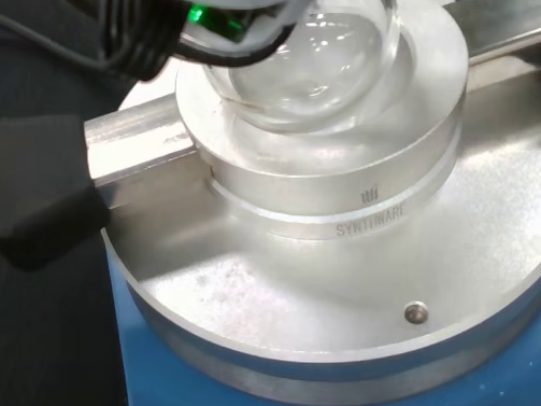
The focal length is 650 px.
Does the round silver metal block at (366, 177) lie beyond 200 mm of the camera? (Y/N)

N.

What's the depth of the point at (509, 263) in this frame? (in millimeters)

About 169 mm.

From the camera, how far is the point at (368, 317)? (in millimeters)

The point at (368, 317) sits about 164 mm away.

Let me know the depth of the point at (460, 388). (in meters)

It's about 0.186 m away.

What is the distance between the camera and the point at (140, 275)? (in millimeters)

The point at (140, 275) sits about 179 mm away.

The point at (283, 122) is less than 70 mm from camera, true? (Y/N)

N.

